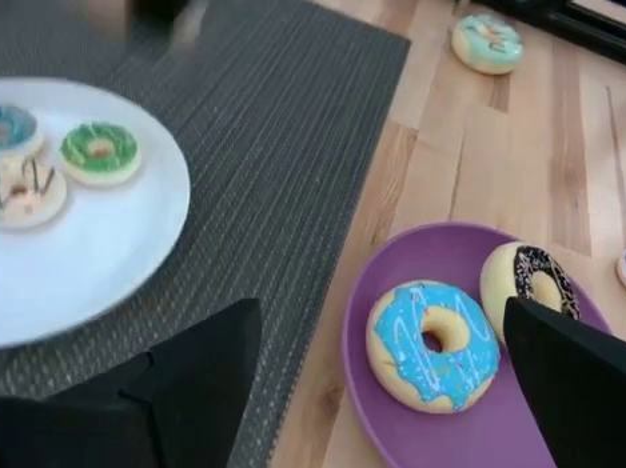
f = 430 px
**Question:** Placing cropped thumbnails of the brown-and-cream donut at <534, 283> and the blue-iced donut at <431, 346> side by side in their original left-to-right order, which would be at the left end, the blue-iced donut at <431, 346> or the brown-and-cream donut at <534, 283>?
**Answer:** the blue-iced donut

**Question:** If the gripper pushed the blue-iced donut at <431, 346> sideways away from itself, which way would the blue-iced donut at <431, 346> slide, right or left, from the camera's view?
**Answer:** right

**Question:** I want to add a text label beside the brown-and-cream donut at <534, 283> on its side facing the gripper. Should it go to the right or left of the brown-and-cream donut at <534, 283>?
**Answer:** left

